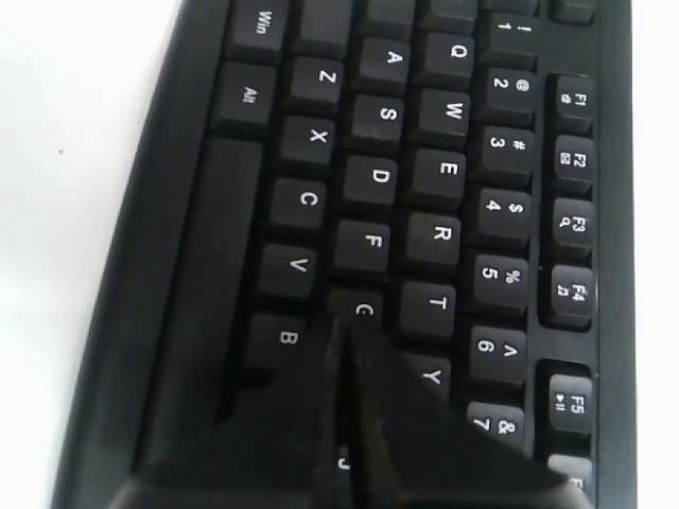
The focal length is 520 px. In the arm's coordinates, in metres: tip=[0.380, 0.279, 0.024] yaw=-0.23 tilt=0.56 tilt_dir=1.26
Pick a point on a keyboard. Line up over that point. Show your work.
Keyboard: pixel (408, 167)
Spot straight below the gripper: (341, 376)
Error right in the image: about 0.018 m
Error up in the image: about 0.056 m
Image right, in the arm's axes = (cos(yaw), sin(yaw)) = (cos(-0.23), sin(-0.23)) = (0.974, -0.228)
Image up, in the arm's axes = (-sin(yaw), cos(yaw)) = (0.228, 0.974)
Move = error right * image right + error up * image up = 0.018 * (0.974, -0.228) + 0.056 * (0.228, 0.974) = (0.030, 0.050) m
Goal = tip + move = (0.380, 0.279) + (0.030, 0.050) = (0.410, 0.329) m
Distance to move = sqrt(0.030^2 + 0.050^2) = 0.058 m
Lined up to begin with (within 0.02 m)? 0.058 >= 0.02, so no
